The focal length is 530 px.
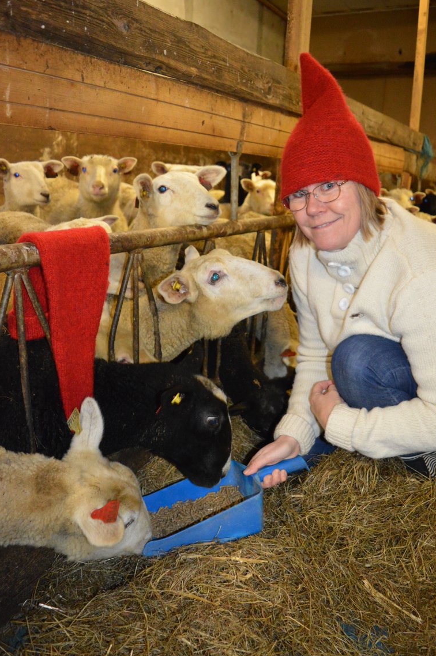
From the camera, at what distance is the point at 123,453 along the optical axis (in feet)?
8.40

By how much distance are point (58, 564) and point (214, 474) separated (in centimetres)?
75

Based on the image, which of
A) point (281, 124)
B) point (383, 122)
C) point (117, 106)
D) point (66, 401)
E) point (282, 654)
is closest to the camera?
point (282, 654)

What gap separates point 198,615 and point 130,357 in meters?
1.34

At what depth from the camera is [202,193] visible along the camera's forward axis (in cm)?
326

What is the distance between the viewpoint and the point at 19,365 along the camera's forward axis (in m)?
2.11

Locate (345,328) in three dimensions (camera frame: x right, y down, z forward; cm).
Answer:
(55, 0, 228)

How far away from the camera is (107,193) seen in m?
4.41

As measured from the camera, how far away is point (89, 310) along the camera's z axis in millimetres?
2079

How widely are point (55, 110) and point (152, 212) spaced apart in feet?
4.08

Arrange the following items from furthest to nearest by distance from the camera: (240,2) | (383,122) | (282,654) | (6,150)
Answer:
(240,2) > (383,122) > (6,150) > (282,654)

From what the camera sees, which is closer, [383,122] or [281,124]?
[281,124]

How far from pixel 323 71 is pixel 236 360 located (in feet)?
5.84

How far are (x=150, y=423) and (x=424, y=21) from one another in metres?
8.40

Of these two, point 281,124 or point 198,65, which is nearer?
point 198,65

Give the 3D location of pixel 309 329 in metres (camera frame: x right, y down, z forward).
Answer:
(0.45, 0.01, 2.60)

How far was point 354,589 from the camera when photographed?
1910mm

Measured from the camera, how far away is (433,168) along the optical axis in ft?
36.5

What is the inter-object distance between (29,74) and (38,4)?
26 cm

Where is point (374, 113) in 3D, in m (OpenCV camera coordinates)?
(1.96, -2.70, 6.65)

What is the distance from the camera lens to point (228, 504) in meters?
2.43

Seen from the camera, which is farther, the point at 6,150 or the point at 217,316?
the point at 6,150

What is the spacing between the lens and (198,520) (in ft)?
7.96
